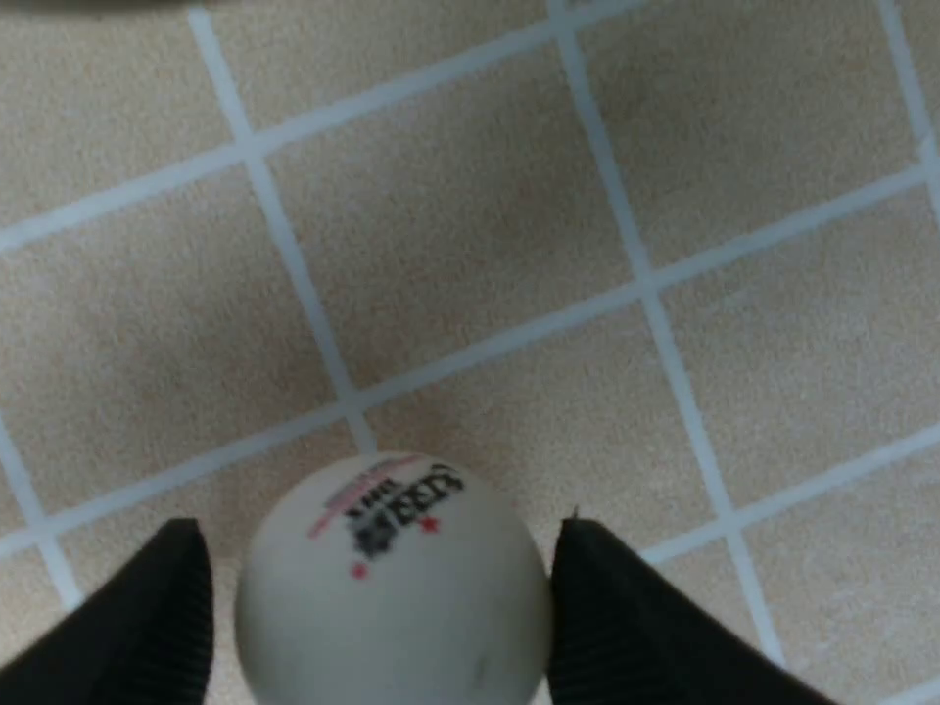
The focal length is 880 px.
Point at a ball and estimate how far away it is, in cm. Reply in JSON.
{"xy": [394, 598], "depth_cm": 9.6}
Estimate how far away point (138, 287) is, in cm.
12.6
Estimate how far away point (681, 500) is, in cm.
13.7
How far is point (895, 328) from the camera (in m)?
0.14
